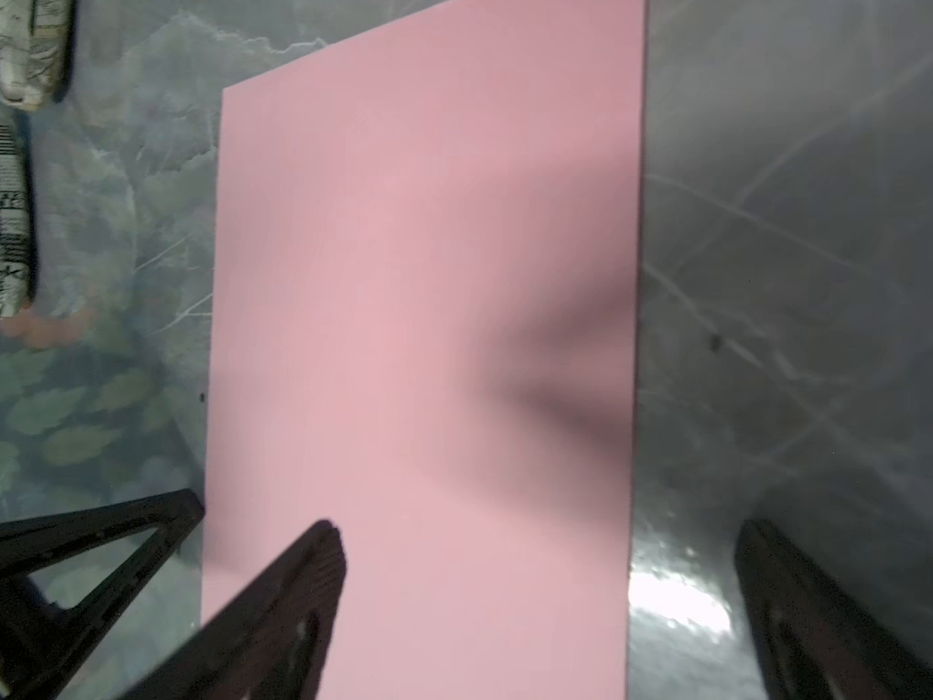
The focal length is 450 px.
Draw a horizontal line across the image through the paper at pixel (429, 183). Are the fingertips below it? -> yes
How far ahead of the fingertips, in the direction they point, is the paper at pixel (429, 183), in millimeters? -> 83 mm
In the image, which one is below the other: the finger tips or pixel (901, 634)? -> pixel (901, 634)
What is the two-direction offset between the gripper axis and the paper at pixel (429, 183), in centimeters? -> 3.3 cm to the left and 5.1 cm up
